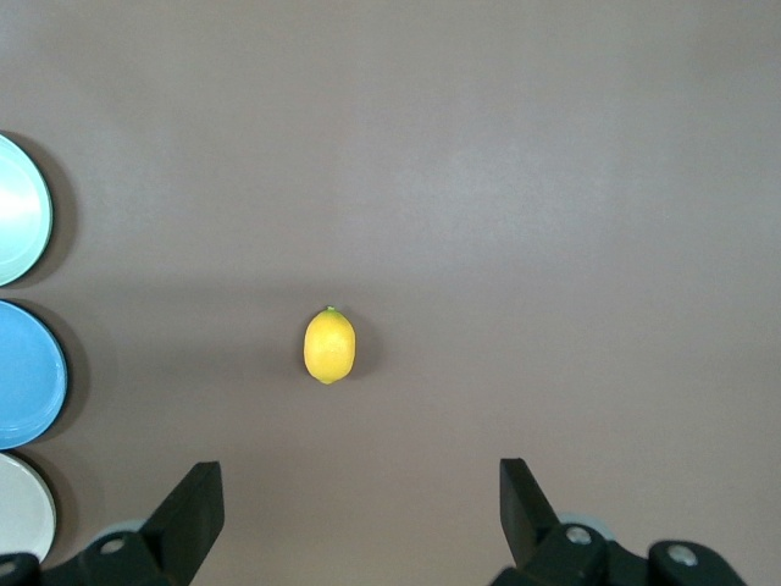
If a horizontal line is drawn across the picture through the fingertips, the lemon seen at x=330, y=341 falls above it.
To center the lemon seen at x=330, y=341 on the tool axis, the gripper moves 5.8 cm to the left and 3.7 cm down.
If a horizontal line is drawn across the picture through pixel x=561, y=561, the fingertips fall above it.
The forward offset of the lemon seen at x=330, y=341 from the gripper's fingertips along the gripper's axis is 37.7 cm.
